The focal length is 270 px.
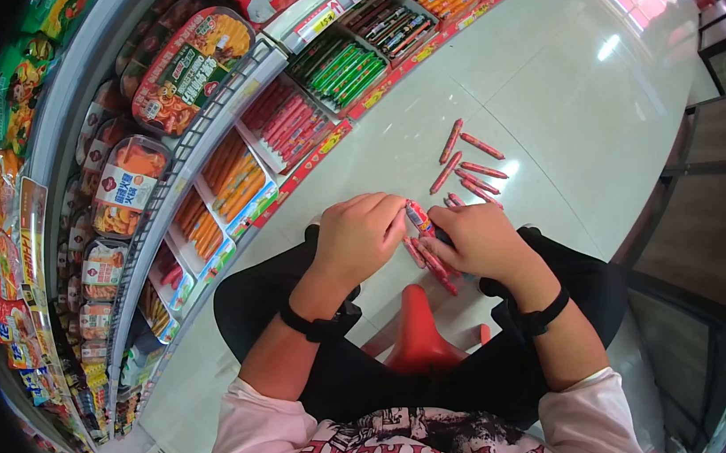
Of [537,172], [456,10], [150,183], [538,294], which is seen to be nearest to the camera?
[538,294]

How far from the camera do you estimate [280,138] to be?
28.12 inches

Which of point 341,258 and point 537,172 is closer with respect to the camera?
point 341,258

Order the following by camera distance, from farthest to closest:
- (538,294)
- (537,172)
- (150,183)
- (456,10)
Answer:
(537,172), (456,10), (150,183), (538,294)

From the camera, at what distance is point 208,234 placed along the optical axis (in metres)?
0.78

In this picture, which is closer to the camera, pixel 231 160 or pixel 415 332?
pixel 415 332

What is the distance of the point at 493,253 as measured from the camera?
0.29 meters

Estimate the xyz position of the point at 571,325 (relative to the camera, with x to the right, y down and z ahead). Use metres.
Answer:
(0.262, 0.129, 0.254)

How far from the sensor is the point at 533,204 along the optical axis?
2.633 feet

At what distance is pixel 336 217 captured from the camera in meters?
0.32

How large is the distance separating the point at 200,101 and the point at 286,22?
194 mm

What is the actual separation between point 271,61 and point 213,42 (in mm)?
107

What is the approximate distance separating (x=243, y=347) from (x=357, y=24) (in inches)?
33.45

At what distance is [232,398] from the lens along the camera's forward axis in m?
0.30

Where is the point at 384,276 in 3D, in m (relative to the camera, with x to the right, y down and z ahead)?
(0.068, 0.162, 0.865)

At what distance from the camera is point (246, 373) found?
1.069 ft

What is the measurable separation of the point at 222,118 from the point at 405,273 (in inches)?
27.34

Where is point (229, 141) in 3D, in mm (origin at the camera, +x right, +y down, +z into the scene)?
(-401, -248, 716)

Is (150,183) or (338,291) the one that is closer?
(338,291)

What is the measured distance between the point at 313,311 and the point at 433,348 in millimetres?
413

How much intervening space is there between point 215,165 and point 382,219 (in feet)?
2.22

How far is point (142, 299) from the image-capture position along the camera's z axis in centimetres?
79.8

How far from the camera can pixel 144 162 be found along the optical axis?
345mm
